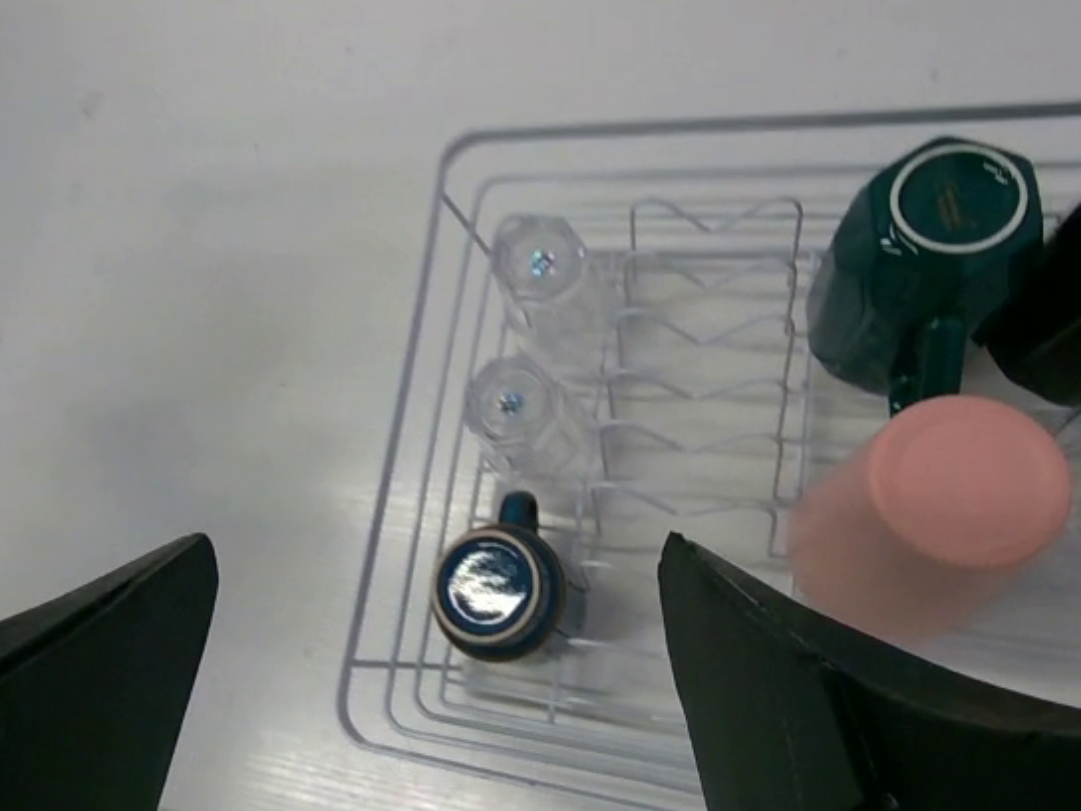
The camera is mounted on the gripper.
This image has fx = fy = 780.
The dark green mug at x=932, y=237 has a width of 6.9 cm.
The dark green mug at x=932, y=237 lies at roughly 29.6 cm from the camera.
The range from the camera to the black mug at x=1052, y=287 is 31.2 cm.
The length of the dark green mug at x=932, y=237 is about 11.7 cm.
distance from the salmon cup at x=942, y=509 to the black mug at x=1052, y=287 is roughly 13.3 cm
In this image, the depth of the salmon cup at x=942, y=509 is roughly 25.3 cm.
